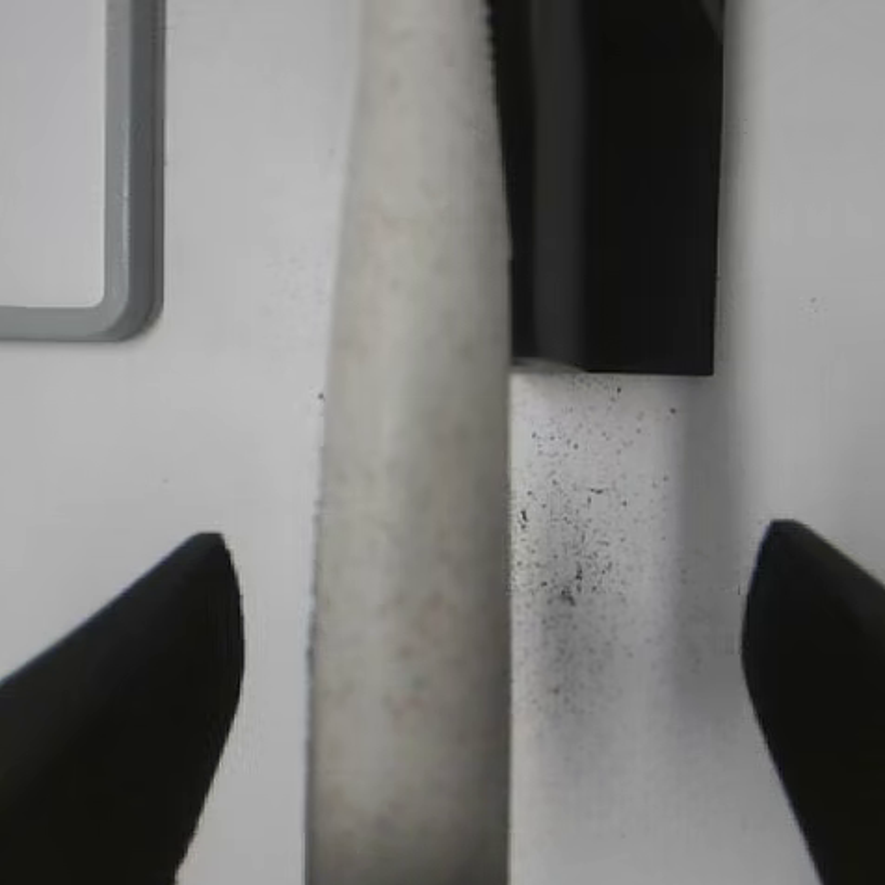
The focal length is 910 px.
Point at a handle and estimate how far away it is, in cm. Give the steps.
Position in the image: (413, 463)
Edges: (323, 445), (507, 447)
Apparent size = √((507 - 323)² + (447 - 445)²) = 184 px
Real size ≈ 1.7 cm
Depth = focal length × real size / apparent size = 910 × 1.7 / 184 = 8.4 cm
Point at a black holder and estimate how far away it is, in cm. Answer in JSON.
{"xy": [616, 186], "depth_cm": 21.3}
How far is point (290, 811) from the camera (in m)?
0.237
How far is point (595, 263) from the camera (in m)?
0.215
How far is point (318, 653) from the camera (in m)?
0.083
